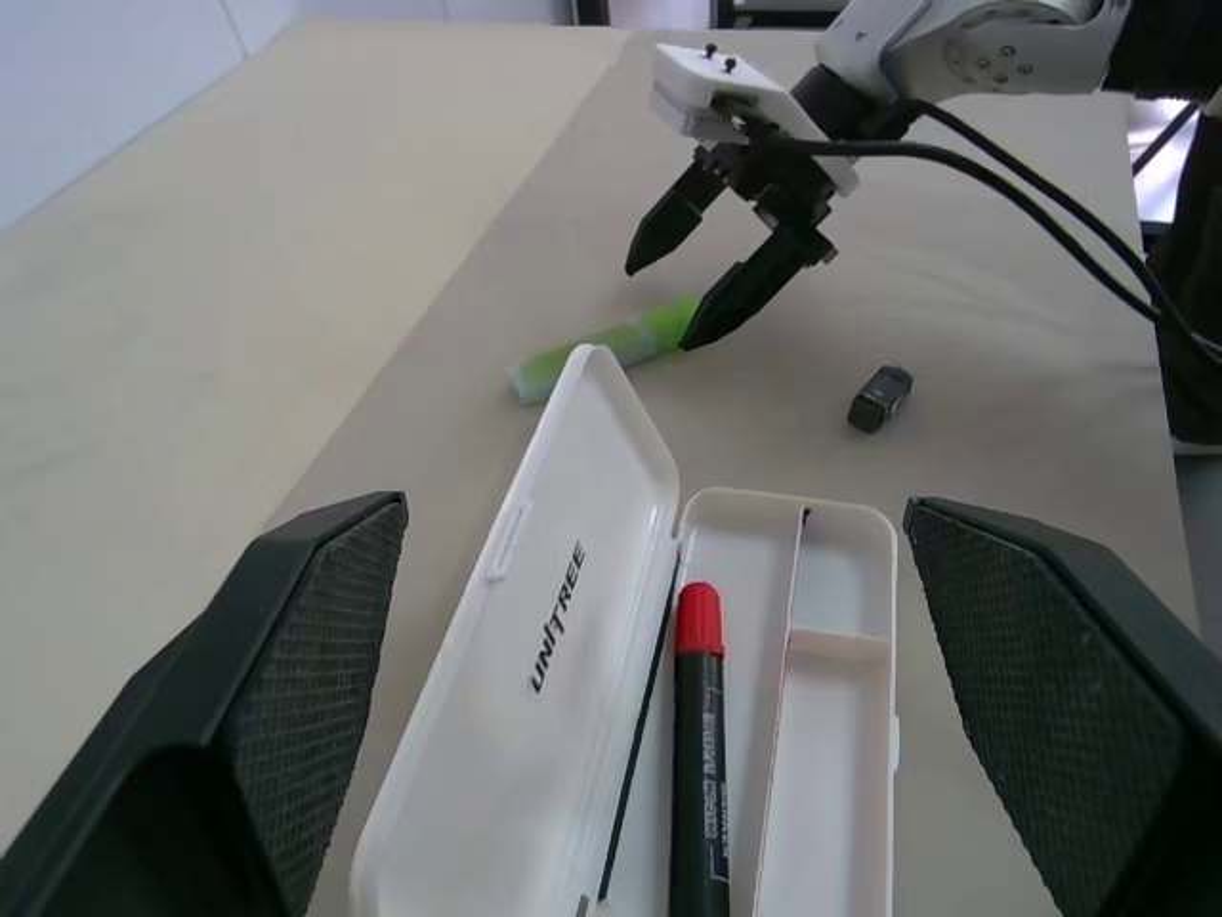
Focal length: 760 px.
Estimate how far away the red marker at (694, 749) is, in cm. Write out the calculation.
Actual size ≈ 1.6 cm
Edge pixels: (674, 749), (724, 749)
Size in the image = 724 - 674 = 50 px
Depth = focal length × actual size / size in the image = 760 × 1.6 / 50 = 24.3 cm
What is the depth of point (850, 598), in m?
0.290
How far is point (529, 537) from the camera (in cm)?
22.0
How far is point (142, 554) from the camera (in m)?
0.357
